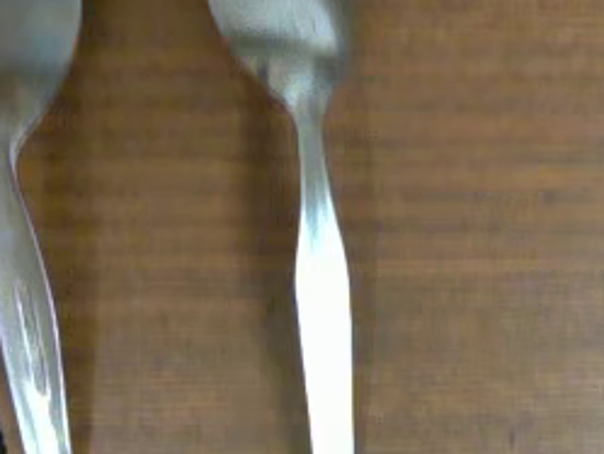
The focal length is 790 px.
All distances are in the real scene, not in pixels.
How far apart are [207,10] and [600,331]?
103 mm

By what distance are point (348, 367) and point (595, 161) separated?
0.065m

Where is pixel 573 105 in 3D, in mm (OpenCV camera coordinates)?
(54, -24, 151)

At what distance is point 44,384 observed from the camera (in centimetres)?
16.5

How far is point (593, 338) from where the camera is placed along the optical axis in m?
0.159

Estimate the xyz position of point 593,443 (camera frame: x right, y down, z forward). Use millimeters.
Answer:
(61, 45, 163)

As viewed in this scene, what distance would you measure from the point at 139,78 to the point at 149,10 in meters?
0.014

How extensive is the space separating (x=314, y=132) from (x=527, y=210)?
4.6 cm

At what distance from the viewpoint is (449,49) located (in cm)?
15.2

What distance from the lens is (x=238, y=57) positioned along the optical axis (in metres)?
0.153

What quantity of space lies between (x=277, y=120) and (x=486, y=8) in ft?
0.154

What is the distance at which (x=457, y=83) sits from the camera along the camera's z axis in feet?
0.502

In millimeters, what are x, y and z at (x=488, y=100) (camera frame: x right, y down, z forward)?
(37, -25, 153)

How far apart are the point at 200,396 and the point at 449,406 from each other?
0.052 m

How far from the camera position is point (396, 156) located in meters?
0.157

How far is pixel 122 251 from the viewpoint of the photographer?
0.542 feet

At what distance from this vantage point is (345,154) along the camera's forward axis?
158 mm

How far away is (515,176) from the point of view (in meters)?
0.155
